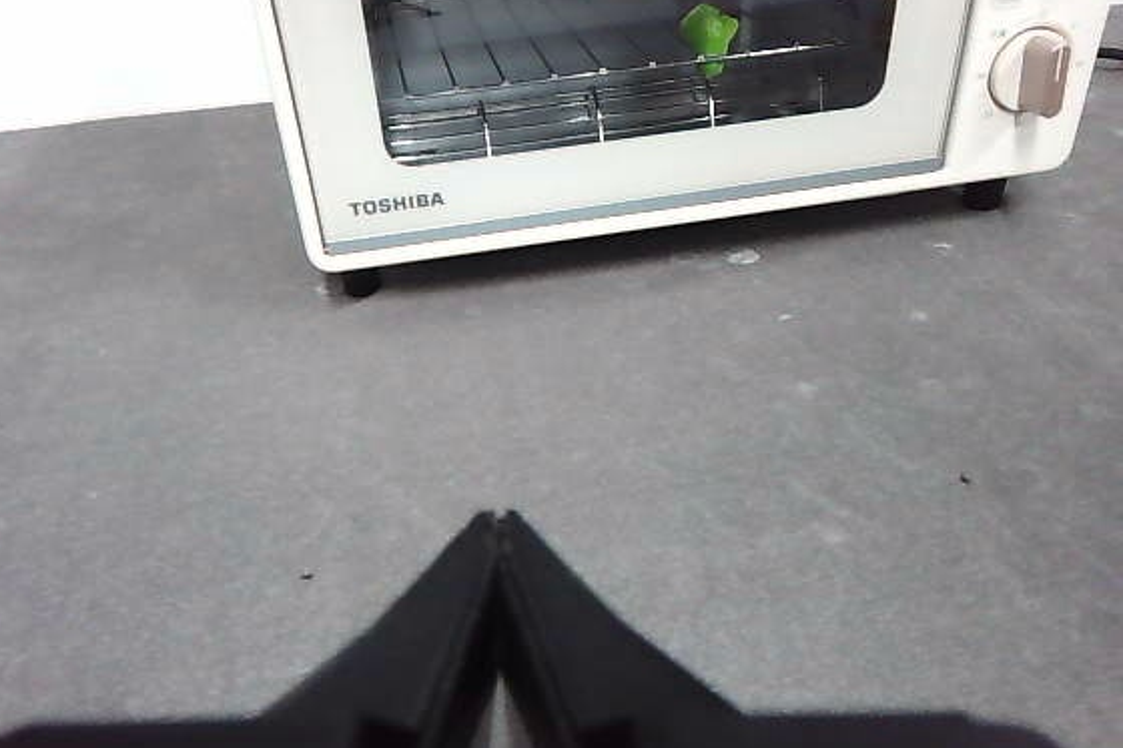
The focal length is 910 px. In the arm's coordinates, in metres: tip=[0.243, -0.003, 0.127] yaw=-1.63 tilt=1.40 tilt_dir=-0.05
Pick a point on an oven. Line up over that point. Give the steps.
Oven: at (947, 21)
Where the gripper would land: below the picture
Error right in the picture ≈ 0.192 m
Error up in the picture ≈ 0.319 m
Picture right, in the arm's axes = (cos(yaw), sin(yaw)) = (cos(-1.63), sin(-1.63)) = (-0.059, -0.998)
Picture up, in the arm's axes = (-sin(yaw), cos(yaw)) = (0.998, -0.059)
Move = error right × picture right + error up × picture up = 0.192 × (-0.059, -0.998) + 0.319 × (0.998, -0.059) = (0.307, -0.210) m
Target = tip + move = (0.243, -0.003) + (0.307, -0.210) = (0.550, -0.213) m
Distance to move = √(0.307² + (-0.210)²) = 0.372 m
Lined up already (within 0.02 m)? 0.372 ≥ 0.02, so no
